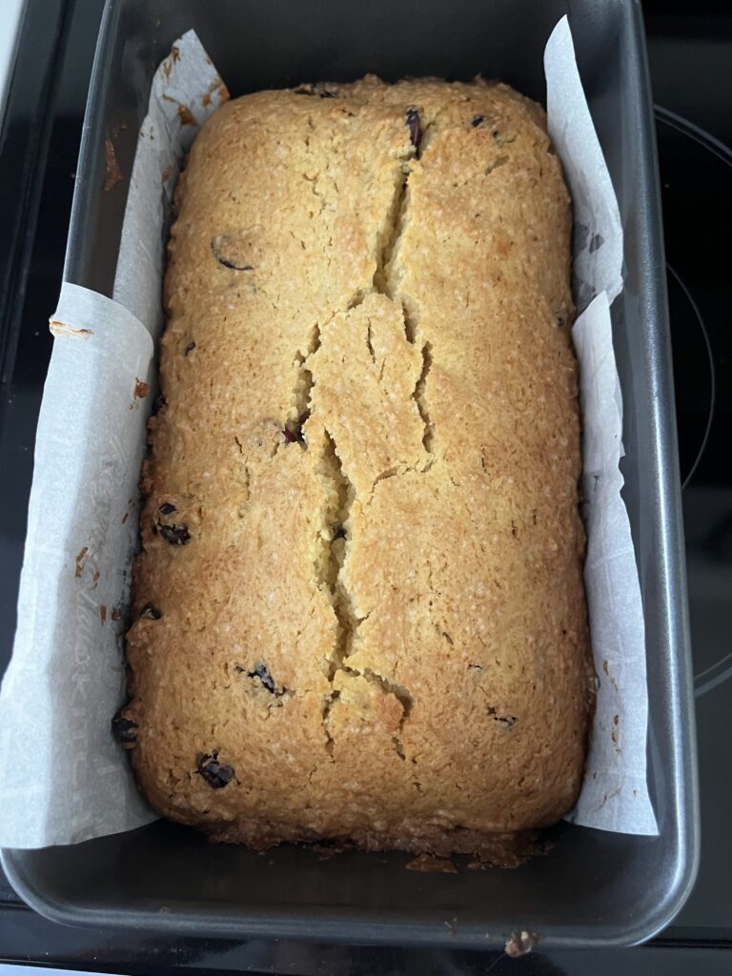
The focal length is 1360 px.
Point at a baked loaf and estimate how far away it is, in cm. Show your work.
Pixel: (367, 481)
Edges: (355, 839), (373, 77)
Size in the image = √((373 − 355)² + (839 − 77)²) = 762 px
Real size ≈ 20.0 cm
Distance from the camera = focal length × real size ÷ size in the image = 1360 × 20.0 ÷ 762 = 35.7 cm
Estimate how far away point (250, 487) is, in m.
0.358
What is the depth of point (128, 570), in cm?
36.5
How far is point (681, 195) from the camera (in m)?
0.416
